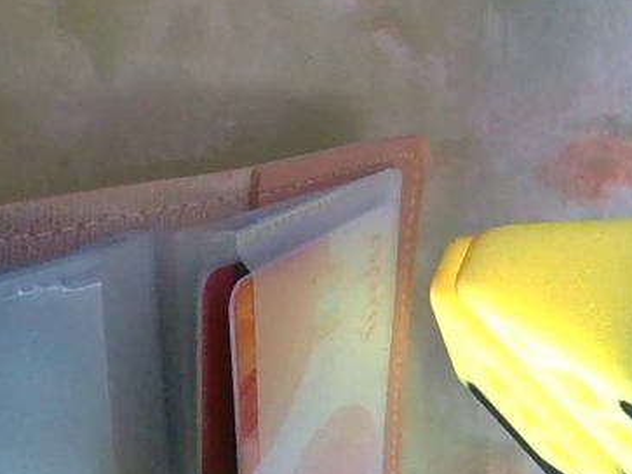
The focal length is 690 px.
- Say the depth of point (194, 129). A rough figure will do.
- Looks like 12 centimeters.
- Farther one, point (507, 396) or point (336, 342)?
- Probably point (507, 396).
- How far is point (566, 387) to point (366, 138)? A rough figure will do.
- The distance is about 7 centimeters.
